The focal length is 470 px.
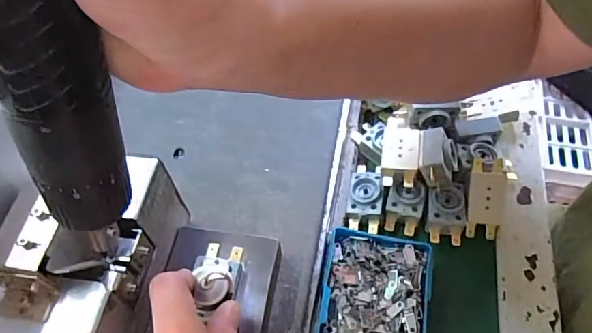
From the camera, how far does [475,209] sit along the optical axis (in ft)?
1.12

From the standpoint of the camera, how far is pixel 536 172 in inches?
14.89

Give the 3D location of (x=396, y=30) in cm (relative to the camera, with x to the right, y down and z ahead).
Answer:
(4.5, -6.1, 20.7)

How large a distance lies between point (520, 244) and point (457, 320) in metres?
0.08

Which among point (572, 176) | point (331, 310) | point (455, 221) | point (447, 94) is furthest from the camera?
point (572, 176)

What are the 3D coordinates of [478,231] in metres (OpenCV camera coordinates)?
(0.138, 0.049, 0.352)

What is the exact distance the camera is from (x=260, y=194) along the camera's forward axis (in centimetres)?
34.0

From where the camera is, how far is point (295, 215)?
331 millimetres

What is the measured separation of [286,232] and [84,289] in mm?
139

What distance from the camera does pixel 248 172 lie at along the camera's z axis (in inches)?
13.80

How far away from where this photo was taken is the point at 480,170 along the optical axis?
349mm

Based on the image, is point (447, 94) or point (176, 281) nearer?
point (176, 281)

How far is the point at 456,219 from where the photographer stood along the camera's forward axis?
1.118ft

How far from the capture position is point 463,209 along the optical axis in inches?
13.45

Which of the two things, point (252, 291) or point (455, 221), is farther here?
point (455, 221)

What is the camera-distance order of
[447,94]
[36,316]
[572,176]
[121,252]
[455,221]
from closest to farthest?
[36,316], [121,252], [447,94], [455,221], [572,176]

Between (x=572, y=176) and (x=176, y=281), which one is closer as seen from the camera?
(x=176, y=281)

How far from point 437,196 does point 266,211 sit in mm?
129

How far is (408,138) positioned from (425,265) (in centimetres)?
9.6

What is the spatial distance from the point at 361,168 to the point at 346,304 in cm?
11.6

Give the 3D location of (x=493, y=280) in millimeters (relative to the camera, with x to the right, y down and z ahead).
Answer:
(141, 81, 332)

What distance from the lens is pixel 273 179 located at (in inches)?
13.67

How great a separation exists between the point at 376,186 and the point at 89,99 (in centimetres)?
23.7
